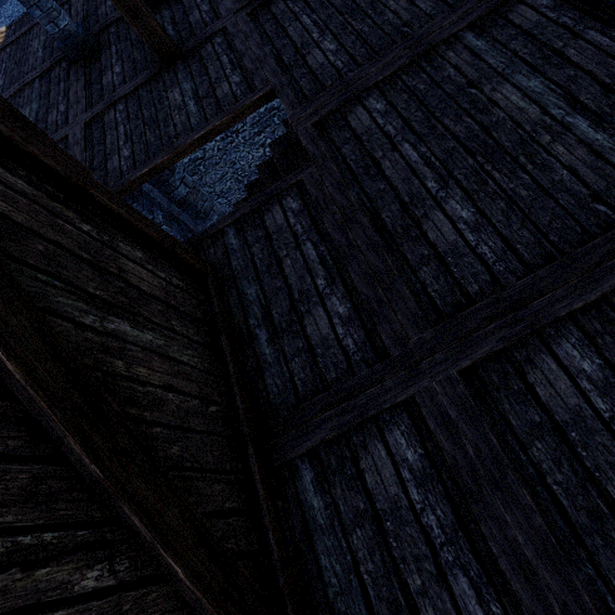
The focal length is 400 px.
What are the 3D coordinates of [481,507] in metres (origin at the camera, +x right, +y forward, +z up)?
(0.98, 2.25, -1.11)

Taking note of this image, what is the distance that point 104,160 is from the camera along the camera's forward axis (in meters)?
5.72

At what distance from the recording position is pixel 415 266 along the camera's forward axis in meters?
3.03

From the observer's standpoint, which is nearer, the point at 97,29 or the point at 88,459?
the point at 88,459

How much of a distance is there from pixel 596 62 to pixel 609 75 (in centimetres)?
20

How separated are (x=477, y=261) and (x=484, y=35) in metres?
2.50

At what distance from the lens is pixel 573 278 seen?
8.08ft

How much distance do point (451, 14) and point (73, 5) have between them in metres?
9.55

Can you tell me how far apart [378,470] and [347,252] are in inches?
65.3

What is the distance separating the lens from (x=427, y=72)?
3.75 meters

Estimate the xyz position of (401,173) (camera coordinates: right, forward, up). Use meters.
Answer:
(0.84, 3.41, 1.19)

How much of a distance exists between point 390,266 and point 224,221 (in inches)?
74.5

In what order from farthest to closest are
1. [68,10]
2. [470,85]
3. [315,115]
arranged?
1. [68,10]
2. [315,115]
3. [470,85]

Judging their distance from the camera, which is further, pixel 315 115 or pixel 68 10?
pixel 68 10

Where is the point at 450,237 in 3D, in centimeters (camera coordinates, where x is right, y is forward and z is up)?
(111, 298, 55)

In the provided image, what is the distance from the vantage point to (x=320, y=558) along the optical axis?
2574 millimetres

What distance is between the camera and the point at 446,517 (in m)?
2.34

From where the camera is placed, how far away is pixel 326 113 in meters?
4.10

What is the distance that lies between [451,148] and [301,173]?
1.44 m

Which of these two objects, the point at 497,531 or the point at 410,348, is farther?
the point at 410,348

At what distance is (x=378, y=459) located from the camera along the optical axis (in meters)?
2.62

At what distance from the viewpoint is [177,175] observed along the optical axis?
6164 mm

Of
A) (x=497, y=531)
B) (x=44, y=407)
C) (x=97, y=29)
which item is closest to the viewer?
(x=44, y=407)
